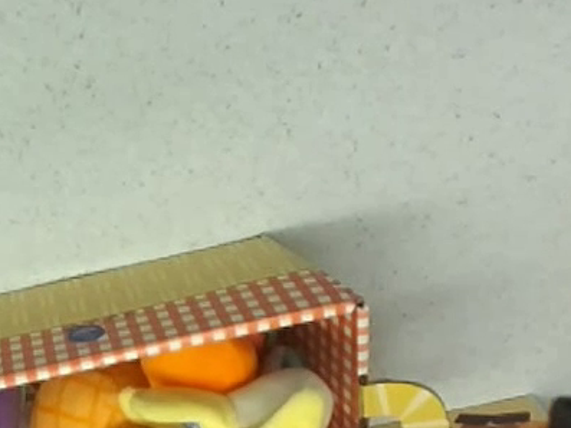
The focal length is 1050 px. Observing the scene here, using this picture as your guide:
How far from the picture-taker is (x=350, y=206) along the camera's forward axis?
0.60 meters

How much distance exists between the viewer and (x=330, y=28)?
53.7 cm

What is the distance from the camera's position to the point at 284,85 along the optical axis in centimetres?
54.7

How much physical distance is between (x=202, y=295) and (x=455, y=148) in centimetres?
16.6

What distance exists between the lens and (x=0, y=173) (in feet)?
1.72

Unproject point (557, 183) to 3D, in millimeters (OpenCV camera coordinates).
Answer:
(145, -15, 637)

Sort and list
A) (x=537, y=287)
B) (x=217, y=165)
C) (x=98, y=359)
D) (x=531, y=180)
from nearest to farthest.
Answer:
(x=98, y=359), (x=217, y=165), (x=531, y=180), (x=537, y=287)

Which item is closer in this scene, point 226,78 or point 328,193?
point 226,78

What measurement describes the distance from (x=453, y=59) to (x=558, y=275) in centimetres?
17.7

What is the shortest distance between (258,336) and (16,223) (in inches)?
5.48

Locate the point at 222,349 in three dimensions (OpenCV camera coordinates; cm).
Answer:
(-3.0, 6.5, 51.3)

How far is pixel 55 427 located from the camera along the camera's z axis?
52.8cm

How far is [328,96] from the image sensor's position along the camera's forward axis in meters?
0.56

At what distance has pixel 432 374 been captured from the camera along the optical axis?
70.1 cm

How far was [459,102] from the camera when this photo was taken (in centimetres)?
58.6

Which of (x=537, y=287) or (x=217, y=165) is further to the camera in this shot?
(x=537, y=287)

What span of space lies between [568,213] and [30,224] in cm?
30.7

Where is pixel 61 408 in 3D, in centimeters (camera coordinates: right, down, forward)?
(-11.3, 10.0, 52.7)

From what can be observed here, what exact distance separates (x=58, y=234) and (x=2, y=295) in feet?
0.16

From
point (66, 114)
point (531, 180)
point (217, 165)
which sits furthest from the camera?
point (531, 180)

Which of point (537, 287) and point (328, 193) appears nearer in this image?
point (328, 193)

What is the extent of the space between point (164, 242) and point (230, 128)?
7.4 cm

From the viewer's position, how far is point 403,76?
56.6 cm
